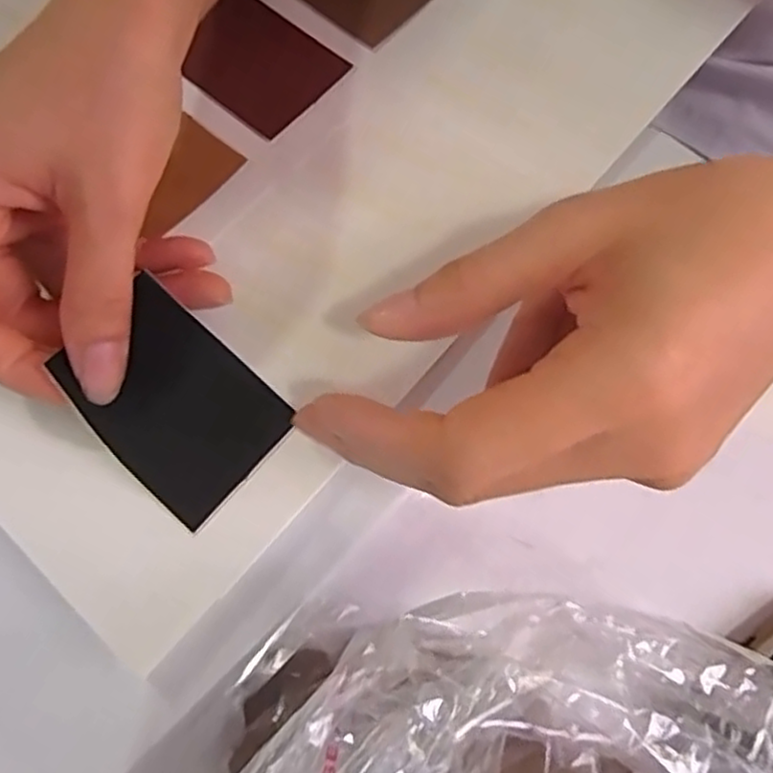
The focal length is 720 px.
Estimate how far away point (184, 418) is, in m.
0.215
